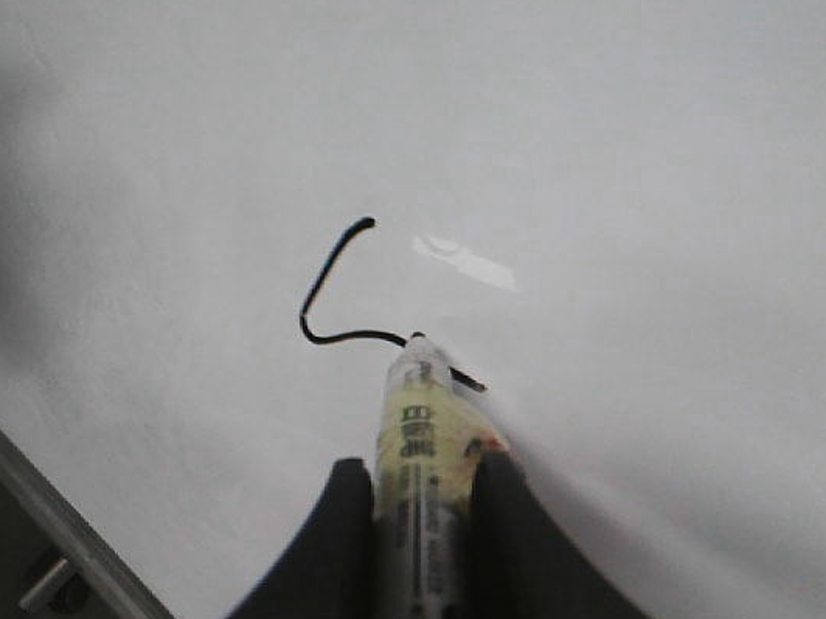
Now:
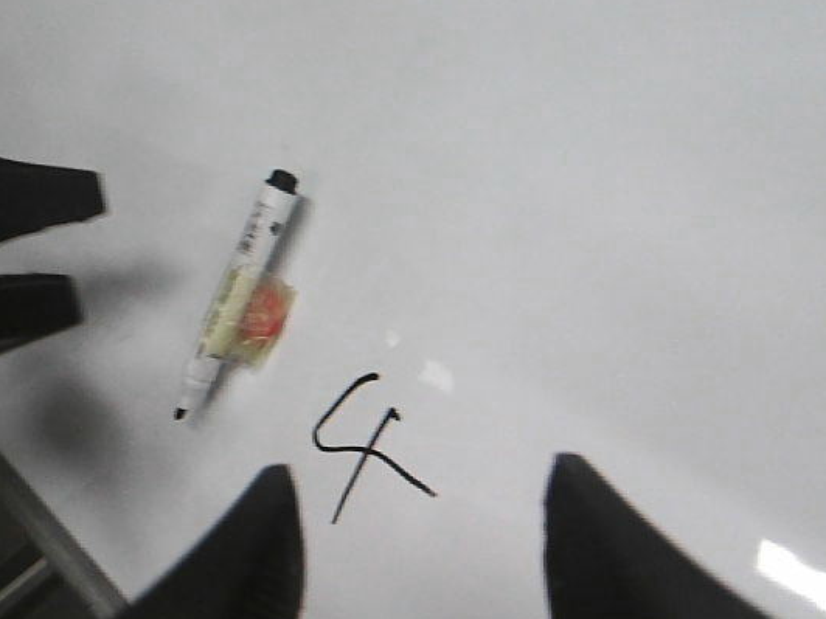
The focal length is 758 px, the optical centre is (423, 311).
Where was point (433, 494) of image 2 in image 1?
[474, 382]
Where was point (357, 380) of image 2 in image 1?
[347, 233]
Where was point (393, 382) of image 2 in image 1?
[395, 225]
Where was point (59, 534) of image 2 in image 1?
[38, 483]
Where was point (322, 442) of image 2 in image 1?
[312, 331]
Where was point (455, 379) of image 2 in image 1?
[487, 202]
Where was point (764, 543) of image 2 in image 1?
out of view
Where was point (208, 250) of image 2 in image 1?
[140, 92]
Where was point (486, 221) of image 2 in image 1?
out of view
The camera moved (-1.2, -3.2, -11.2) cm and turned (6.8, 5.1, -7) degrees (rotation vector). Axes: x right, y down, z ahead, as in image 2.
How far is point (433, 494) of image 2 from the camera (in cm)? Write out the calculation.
Match in image 1: (474, 382)
Lens distortion: small
With the camera's turn undone = (474, 382) rotated by (-6.8, -5.1, 7) degrees = (392, 476)
Shift in x = 392 − 433 = -41 px
Pixels from centre = 392 − 423 = -31 px
Depth = (focal length × move right − pixels from centre × move ahead) / shift = (758 × (-1.2) − (-31) × (-11.2)) / (-41) = (-909.6 − 347.2) / (-41) = -1256.8 / (-41) = 30.7 cm
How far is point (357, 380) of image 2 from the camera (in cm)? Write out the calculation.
Match in image 1: (347, 233)
Lens distortion: small
With the camera's turn undone = (347, 233) rotated by (-6.8, -5.1, 7) degrees = (283, 310)
Shift in x = 283 − 357 = -74 px
Pixels from centre = 283 − 423 = -140 px
Depth = (focal length × move right − pixels from centre × move ahead) / shift = (758 × (-1.2) − (-140) × (-11.2)) / (-74) = (-909.6 − 1568) / (-74) = -2477.6 / (-74) = 33.5 cm
